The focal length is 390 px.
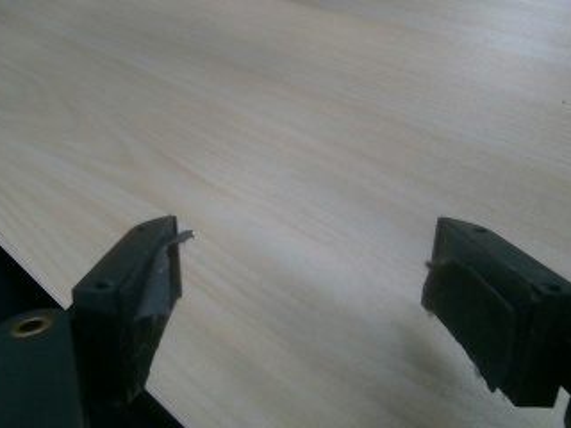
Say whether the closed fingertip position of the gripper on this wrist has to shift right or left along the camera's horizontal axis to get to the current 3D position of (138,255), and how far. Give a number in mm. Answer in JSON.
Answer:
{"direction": "left", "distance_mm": 33}

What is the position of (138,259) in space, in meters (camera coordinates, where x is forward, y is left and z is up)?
(0.074, 0.029, -0.009)

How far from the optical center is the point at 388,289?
131 millimetres

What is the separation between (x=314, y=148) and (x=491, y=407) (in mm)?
107

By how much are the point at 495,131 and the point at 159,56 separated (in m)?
0.17

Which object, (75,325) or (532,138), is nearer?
(75,325)

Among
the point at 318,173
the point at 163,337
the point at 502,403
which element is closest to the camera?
the point at 502,403

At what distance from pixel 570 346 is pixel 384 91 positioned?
130 mm

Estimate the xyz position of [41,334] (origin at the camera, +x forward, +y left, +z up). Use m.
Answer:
(0.062, 0.040, -0.020)

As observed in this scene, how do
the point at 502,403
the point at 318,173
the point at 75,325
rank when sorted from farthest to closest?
the point at 318,173 → the point at 502,403 → the point at 75,325

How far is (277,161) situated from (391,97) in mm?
57

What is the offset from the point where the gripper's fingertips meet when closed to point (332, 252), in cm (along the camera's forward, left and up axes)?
(2.8, -1.3, -0.7)

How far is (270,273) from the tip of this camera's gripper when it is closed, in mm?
33

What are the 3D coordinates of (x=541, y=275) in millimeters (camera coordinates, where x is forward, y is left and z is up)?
(69, -44, -11)

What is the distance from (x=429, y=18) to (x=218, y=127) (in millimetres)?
114

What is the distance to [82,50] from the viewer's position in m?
0.22

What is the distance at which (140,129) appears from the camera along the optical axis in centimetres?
18.6

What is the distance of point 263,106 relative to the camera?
180mm

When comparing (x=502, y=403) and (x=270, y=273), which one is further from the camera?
(x=270, y=273)

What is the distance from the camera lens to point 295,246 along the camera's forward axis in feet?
0.47

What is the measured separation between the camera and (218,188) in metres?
0.16

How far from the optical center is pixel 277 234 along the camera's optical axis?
0.484 feet

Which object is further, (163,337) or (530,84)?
(530,84)

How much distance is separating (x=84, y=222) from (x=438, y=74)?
6.57 inches

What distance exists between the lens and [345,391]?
11.9 centimetres

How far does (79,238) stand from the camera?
0.16 meters

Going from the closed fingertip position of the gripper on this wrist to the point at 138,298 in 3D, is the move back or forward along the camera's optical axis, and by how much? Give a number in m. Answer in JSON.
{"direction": "back", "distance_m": 0.041}
